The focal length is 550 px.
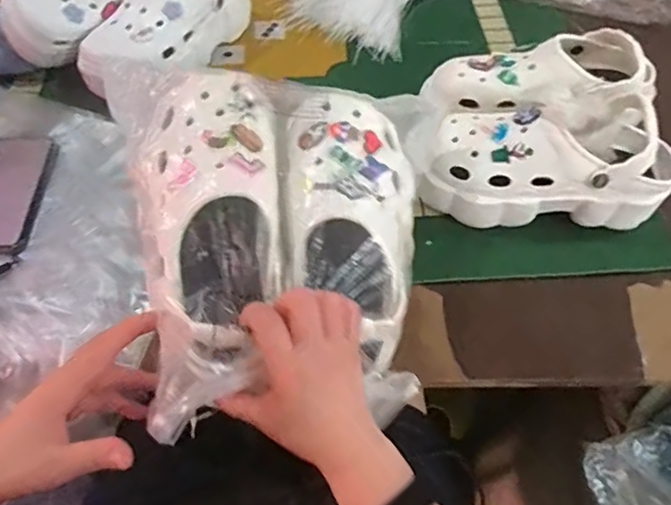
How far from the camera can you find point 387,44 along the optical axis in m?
0.778

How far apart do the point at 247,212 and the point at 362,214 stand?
0.091m

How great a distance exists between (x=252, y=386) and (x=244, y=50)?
21.63 inches

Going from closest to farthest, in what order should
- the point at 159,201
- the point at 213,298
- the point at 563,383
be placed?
the point at 213,298 < the point at 159,201 < the point at 563,383

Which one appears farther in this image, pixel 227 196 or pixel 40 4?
pixel 40 4

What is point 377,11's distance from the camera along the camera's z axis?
0.809 meters

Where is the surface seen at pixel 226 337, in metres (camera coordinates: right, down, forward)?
(-0.076, 0.059, 0.387)

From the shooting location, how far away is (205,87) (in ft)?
1.542

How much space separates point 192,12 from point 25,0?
0.188 metres

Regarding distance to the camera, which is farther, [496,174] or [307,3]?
[307,3]

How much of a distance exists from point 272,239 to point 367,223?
0.248ft

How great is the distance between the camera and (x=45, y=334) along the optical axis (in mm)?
526

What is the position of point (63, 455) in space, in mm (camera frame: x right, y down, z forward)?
(-181, 135, 368)

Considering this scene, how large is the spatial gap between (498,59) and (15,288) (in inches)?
22.96

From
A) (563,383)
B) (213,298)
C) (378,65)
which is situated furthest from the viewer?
(378,65)

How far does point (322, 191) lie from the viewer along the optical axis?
1.470ft

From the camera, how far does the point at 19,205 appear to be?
617mm

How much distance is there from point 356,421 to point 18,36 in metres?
0.614

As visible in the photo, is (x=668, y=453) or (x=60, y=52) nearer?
(x=668, y=453)

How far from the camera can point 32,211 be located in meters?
0.617

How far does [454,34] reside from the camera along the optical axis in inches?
31.69

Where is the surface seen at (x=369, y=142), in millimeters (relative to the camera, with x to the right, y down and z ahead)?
(29, -95, 478)

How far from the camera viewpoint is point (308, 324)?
0.391m
